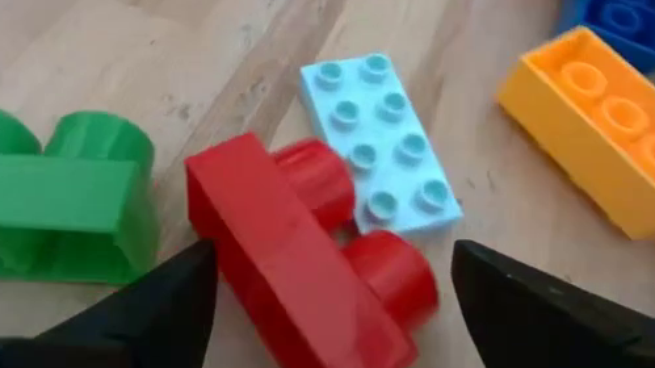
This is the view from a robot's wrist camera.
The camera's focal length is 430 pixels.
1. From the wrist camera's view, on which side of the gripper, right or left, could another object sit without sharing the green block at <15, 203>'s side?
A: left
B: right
B
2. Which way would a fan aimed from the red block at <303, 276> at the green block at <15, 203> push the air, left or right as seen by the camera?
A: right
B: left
B
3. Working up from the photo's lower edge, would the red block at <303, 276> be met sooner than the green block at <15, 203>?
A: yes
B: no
A
